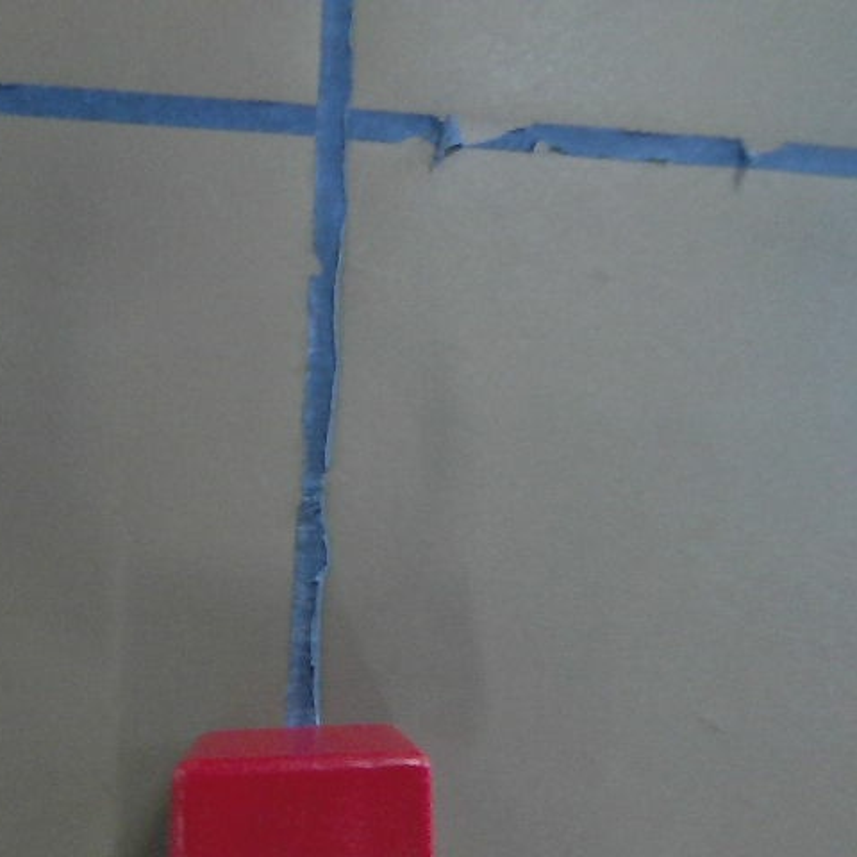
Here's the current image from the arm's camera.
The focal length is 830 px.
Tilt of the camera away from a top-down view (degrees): 16
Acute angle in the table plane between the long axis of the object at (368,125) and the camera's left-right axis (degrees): 1
